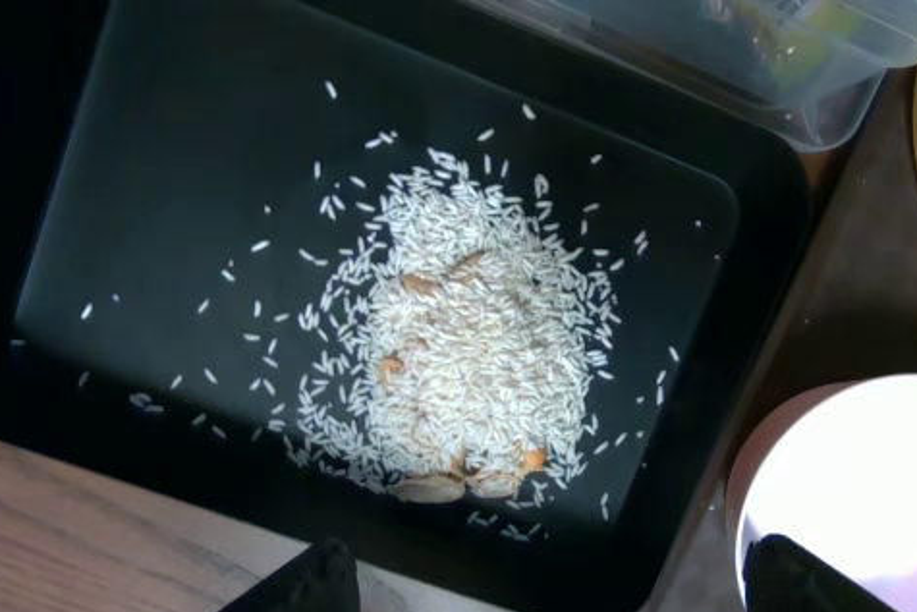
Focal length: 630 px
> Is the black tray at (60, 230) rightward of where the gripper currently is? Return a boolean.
False
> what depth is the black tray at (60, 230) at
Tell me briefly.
It's about 9.2 inches away.
